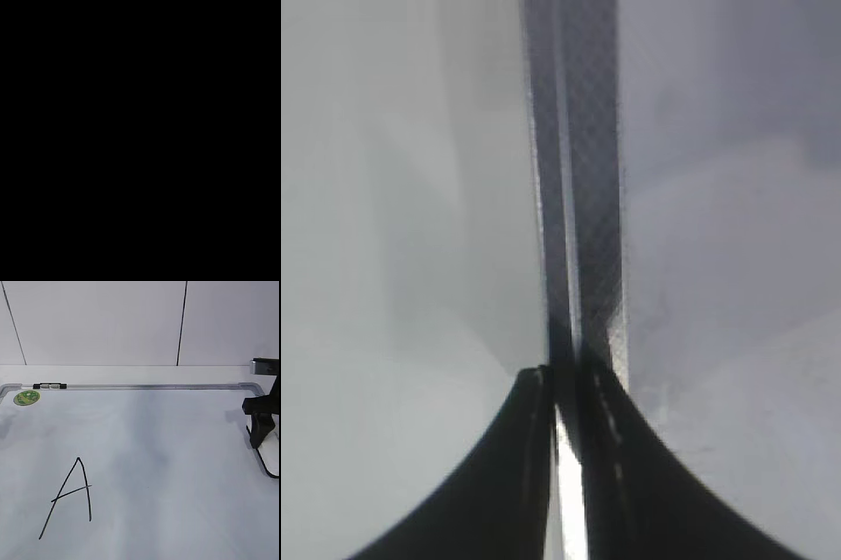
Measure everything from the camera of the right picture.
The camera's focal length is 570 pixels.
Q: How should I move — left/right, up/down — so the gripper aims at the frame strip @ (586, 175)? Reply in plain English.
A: 0.003 m right and 0.051 m up to line up with the frame strip @ (586, 175).
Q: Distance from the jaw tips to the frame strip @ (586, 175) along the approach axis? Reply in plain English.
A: Approximately 0.012 m.
